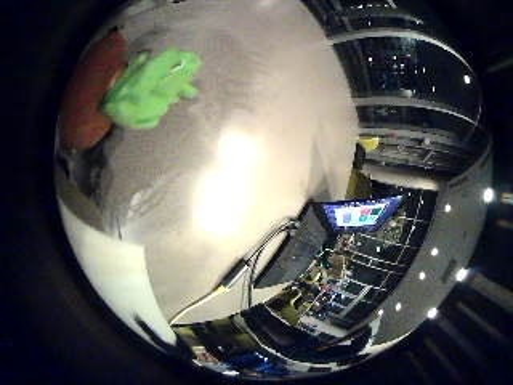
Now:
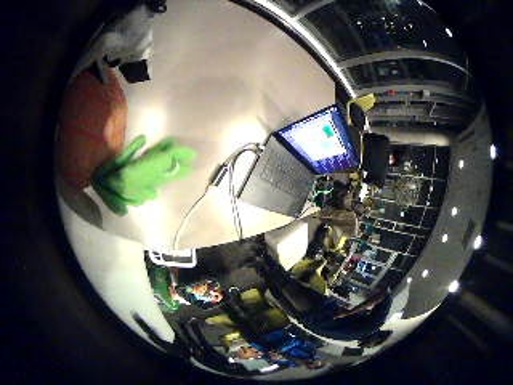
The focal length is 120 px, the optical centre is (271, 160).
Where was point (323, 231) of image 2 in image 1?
hidden
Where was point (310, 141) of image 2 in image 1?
[349, 215]
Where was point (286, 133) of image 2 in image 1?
[328, 207]
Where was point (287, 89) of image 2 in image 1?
[332, 136]
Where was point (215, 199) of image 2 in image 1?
[224, 293]
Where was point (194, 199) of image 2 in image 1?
[196, 297]
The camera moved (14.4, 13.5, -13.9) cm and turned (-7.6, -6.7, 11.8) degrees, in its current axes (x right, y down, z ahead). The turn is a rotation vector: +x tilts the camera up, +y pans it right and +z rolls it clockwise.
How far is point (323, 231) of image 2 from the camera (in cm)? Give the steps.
In image 1: hidden, so can't triangulate
Depth ≈ 204.0 cm
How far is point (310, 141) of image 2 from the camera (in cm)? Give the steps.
In image 1: (349, 215)
Lens distortion: too large to triangulate
Depth ≈ 41.2 cm
